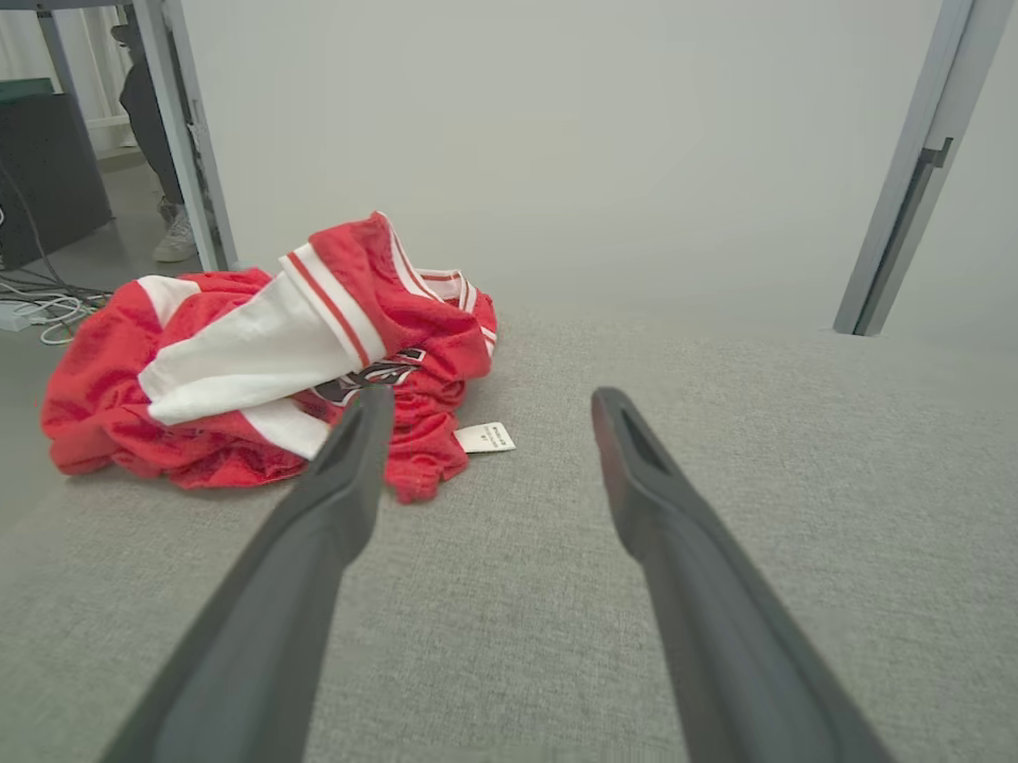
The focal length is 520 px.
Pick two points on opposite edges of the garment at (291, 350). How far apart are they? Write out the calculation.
Physical span: about 24.9 cm
Edges: (75, 336), (490, 364)
Span in the image = sqrt((490 - 75)^2 + (364 - 336)^2) = 416 px
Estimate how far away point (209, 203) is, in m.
0.940
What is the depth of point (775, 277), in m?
0.717
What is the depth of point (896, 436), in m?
0.308
